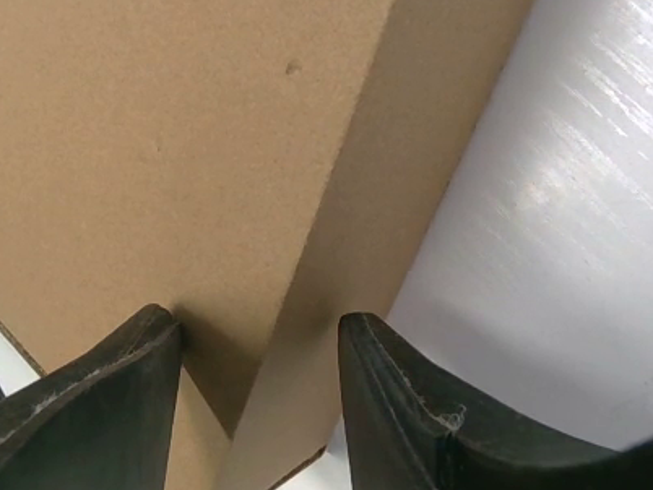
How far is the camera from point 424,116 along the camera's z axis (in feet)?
0.458

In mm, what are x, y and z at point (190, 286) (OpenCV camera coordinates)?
(-31, 10, 146)

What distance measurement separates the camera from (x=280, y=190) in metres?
0.127

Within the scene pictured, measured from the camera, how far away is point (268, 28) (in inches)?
4.80

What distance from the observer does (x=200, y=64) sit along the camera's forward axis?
133 millimetres

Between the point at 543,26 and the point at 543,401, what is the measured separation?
0.091m

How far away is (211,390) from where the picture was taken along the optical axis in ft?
0.482

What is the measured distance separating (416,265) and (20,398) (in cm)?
11.7

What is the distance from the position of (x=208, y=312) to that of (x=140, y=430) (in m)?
0.046

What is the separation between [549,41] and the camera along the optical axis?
15.0cm

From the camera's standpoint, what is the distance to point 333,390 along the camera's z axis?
18.3 centimetres

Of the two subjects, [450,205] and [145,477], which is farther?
[450,205]

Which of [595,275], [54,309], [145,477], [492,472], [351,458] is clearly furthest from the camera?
[54,309]

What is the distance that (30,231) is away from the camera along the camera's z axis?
0.182m

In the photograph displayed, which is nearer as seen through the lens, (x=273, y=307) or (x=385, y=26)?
(x=385, y=26)

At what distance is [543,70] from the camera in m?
0.152

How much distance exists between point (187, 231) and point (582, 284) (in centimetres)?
9.3

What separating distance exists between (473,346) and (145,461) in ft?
0.326

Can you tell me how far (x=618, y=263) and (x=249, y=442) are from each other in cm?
9.6

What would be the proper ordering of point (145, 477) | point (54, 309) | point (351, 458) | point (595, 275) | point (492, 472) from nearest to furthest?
point (492, 472) → point (145, 477) → point (351, 458) → point (595, 275) → point (54, 309)

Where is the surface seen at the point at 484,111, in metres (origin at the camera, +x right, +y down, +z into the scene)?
(0.039, -0.033, 0.161)

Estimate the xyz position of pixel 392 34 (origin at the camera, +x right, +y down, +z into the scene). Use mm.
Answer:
(11, -37, 112)

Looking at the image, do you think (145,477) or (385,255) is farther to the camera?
(385,255)
